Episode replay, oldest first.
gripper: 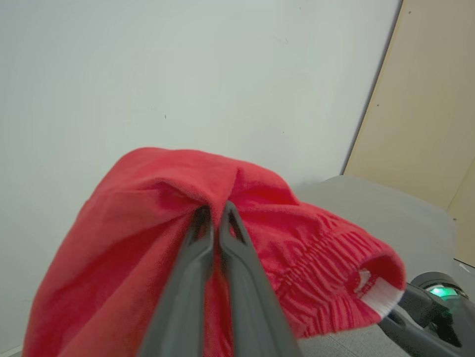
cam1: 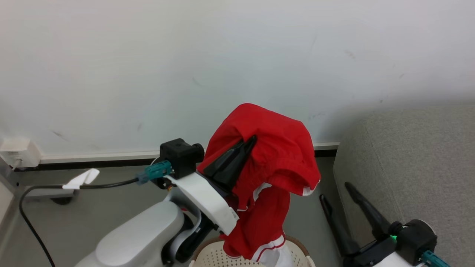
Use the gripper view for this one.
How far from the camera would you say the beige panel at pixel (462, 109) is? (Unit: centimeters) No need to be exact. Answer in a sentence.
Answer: It's about 104 cm away.
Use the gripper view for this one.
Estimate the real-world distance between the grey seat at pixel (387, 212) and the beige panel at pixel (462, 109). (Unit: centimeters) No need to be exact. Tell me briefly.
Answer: Looks like 56 cm.
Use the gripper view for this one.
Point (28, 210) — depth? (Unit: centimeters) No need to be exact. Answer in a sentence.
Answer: Point (28, 210) sits about 41 cm away.
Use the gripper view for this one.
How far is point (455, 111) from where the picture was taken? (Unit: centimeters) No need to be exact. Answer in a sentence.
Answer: The camera is 106 cm from point (455, 111).
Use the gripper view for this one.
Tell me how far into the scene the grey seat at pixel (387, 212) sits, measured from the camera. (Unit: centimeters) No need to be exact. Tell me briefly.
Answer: 92 cm from the camera.
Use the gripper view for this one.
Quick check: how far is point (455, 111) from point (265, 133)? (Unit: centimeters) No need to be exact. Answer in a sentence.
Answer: My estimate is 82 cm.
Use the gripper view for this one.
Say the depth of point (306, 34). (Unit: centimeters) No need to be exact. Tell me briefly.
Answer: Around 86 cm.
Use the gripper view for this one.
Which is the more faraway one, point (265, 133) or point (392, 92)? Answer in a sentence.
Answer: Point (392, 92), it's more distant.
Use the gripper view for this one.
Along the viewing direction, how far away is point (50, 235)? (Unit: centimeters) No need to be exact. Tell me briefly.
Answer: Estimated at 45 cm.
